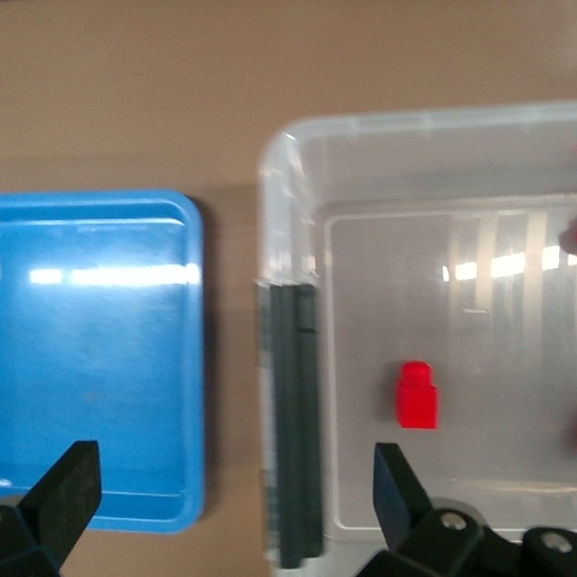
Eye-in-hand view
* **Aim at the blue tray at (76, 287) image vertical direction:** Up.
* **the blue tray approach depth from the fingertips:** 0.323 m.
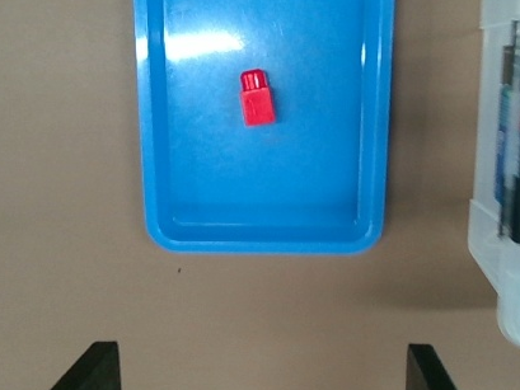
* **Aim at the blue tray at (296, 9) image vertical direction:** Up.
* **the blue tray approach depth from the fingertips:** 0.382 m.
